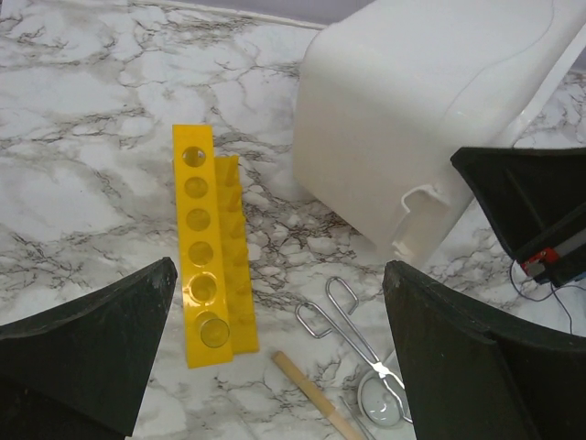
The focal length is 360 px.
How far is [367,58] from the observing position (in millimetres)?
276

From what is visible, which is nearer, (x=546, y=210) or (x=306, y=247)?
(x=546, y=210)

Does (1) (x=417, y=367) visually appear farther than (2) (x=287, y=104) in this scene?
No

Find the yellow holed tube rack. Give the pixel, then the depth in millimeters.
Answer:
[203, 258], 329 millimeters

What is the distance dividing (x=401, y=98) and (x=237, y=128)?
26.1 centimetres

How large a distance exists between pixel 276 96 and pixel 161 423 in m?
0.418

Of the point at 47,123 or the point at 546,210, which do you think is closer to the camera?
the point at 546,210

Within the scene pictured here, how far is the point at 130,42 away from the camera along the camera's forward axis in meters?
0.460

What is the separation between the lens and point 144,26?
0.471m

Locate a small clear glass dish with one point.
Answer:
(384, 407)

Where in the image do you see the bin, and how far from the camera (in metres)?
(430,120), 0.252 metres

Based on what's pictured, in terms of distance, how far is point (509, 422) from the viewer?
6.6 centimetres

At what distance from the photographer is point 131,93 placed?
1.453 feet

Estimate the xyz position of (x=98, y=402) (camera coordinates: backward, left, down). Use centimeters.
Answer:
(-9.2, 5.1, 4.6)

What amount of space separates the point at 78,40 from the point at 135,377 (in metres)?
0.482

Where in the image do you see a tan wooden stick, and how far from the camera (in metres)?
(316,399), 0.394 metres

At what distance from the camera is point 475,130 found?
236mm

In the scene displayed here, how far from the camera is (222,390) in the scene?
387mm

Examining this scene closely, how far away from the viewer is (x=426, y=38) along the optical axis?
0.288 metres

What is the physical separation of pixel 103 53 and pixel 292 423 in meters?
0.499

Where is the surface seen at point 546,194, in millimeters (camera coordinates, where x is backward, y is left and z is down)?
(-191, -135, -16)
